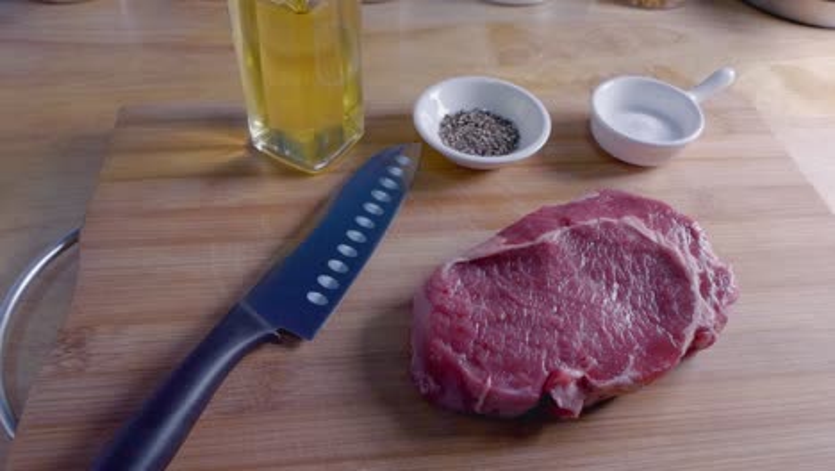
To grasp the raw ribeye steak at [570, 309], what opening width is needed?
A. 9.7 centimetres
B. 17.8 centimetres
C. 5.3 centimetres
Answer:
A
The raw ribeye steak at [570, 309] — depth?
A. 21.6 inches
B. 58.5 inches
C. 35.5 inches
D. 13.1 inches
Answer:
A
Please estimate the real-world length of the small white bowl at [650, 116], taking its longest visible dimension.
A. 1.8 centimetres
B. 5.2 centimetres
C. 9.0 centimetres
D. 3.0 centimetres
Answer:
C
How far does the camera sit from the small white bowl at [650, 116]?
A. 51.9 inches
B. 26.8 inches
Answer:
B
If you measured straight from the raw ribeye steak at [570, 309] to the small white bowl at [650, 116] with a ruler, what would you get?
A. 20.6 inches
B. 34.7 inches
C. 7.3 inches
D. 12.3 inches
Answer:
C
